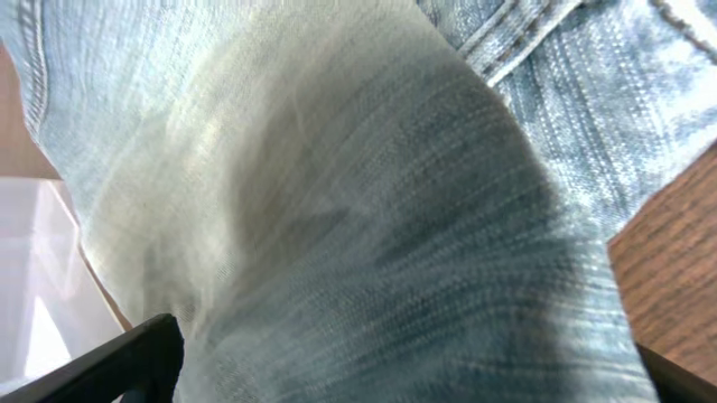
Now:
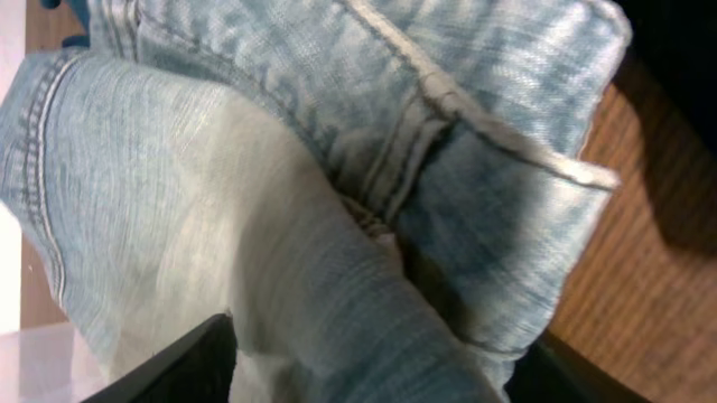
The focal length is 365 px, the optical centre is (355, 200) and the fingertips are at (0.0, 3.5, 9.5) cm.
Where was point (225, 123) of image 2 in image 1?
out of view
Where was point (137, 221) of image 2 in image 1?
[150, 53]
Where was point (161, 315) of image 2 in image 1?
[166, 162]
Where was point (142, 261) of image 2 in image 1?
[146, 103]
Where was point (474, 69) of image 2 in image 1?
out of view
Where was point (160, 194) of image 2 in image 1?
[186, 25]
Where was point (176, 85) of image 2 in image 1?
out of view
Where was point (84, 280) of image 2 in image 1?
[70, 112]
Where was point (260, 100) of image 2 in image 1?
out of view
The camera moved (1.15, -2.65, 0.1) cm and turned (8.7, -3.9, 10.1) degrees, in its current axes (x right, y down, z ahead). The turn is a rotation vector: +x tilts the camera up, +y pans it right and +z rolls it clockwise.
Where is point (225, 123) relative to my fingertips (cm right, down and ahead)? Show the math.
Match in image 1: out of view, so can't triangulate
Depth by eye ≈ 10.3 cm
Right of the camera = (x − centre x) × depth ÷ focal length = (225 − 355) × 10.3 ÷ 365 = -3.7 cm
Down from the camera = (y − centre y) × depth ÷ focal length = (123 − 200) × 10.3 ÷ 365 = -2.2 cm
From the fingertips = (right, down, depth) − fingertips = (-3.7, -2.2, 10.3) − (0.0, 3.5, 9.5) = (-3.7, -5.7, 0.8) cm
Would closing now pinch that exact spot? no
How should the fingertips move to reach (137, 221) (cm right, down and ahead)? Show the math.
Match in image 1: (150, 53)
Lens distortion: small
With the camera's turn undone = (150, 53) rotated by (-8.7, 3.9, -10.1) degrees = (173, 150)
Disparity in y = 150 − 221 = -71 px
Pixels from centre = 150 − 200 = -50 px
Depth = (focal length × move down − pixels from centre × move ahead) ÷ disparity = (365 × (-2.65) − (-50) × 0.1) ÷ (-71) = (-967.25 − (-5)) ÷ (-71) = -962.25 ÷ (-71) = 13.6 cm
Right of the camera = (x − centre x) × depth ÷ focal length = (137 − 355) × 13.6 ÷ 365 = -8.1 cm
Down from the camera = (y − centre y) × depth ÷ focal length = (221 − 200) × 13.6 ÷ 365 = 0.8 cm
From the fingertips = (right, down, depth) − fingertips = (-8.1, 0.8, 13.6) − (0.0, 3.5, 9.5) = (-8.1, -2.7, 4.1) cm
Would closing now pinch that exact spot? no
